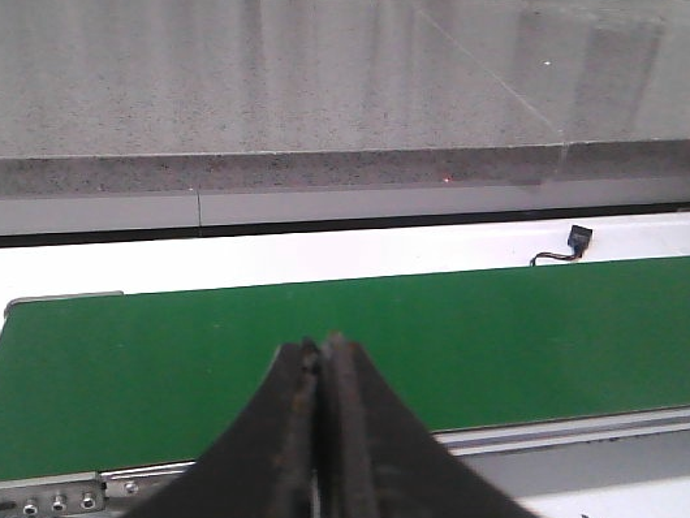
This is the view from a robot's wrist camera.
Can you tell me whether the point at [241, 284] or the point at [324, 441] is closer to the camera?
the point at [324, 441]
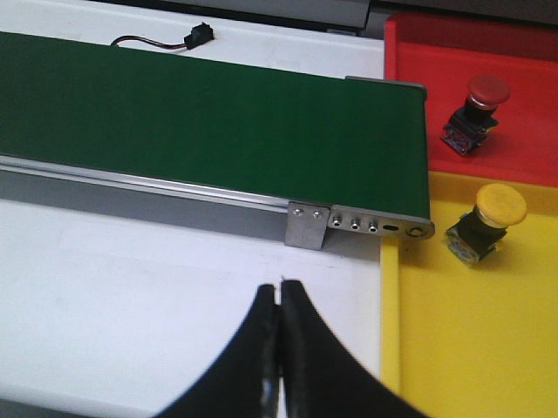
Can you tell me whether the point at [552, 84] or the point at [237, 103] is closer to the camera?
the point at [237, 103]
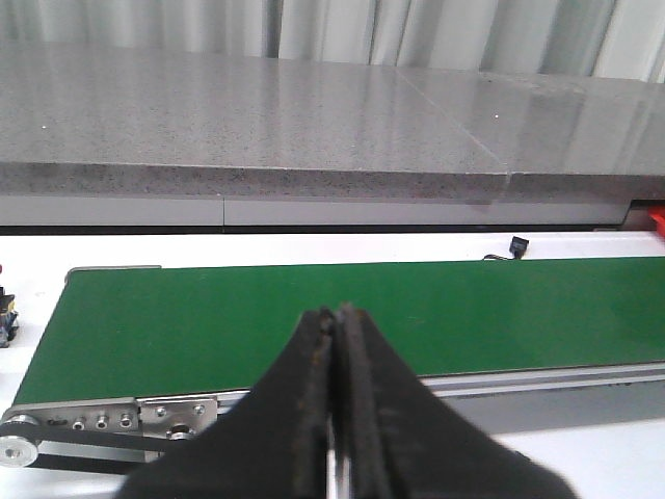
Can you tell me whether the point at [97, 169] or the point at [633, 392] is closer to the camera?
the point at [633, 392]
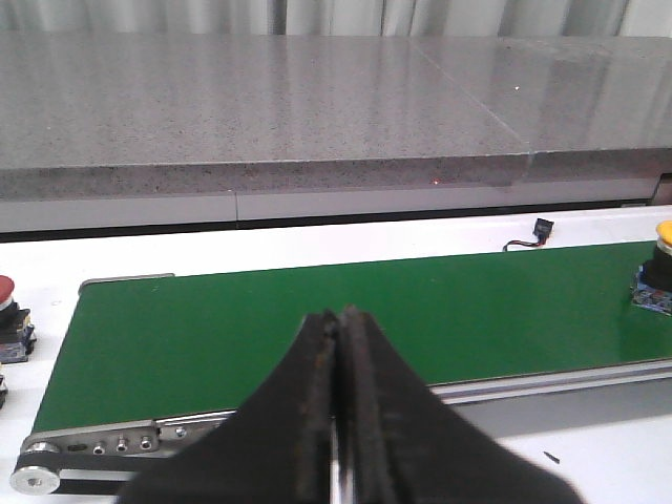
Can you tell me whether the point at [321, 205] or the point at [484, 317] is closer to the camera?
the point at [484, 317]
